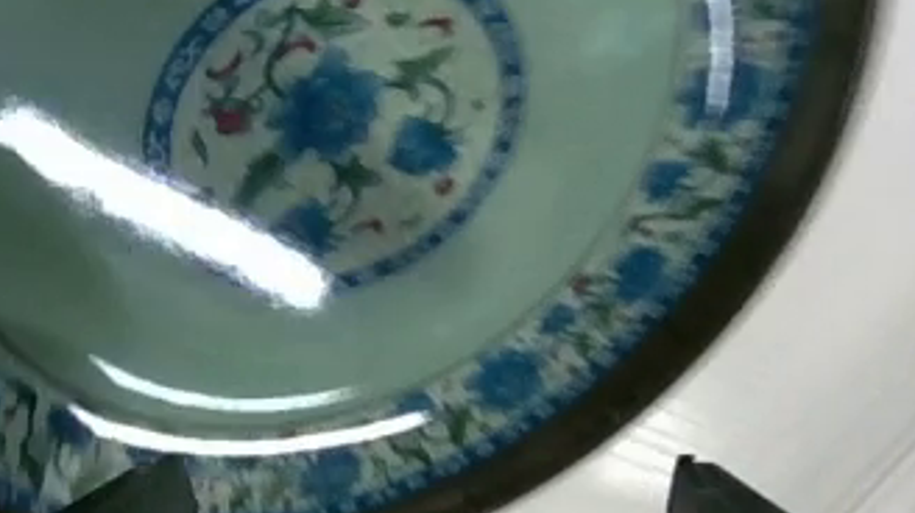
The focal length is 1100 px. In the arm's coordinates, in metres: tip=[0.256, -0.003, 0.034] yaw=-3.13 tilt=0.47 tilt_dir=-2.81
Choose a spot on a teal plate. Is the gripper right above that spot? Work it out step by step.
Teal plate: pixel (305, 85)
Where the gripper would land: (339, 340)
Error right in the image ≈ 0.000 m
Error up in the image ≈ 0.045 m
Image right, in the arm's axes = (cos(yaw), sin(yaw)) = (cos(-3.13), sin(-3.13)) = (-1.000, -0.012)
Image up, in the arm's axes = (-sin(yaw), cos(yaw)) = (0.012, -1.000)
Move = error right · image right + error up · image up = 0.000 · (-1.000, -0.012) + 0.045 · (0.012, -1.000) = (0.001, -0.045) m
Goal = tip + move = (0.256, -0.003) + (0.001, -0.045) = (0.257, -0.048) m
Distance to move = √(0.001² + (-0.045)²) = 0.045 m
Lined up (within 0.02 m)? 0.045 ≥ 0.02, so no
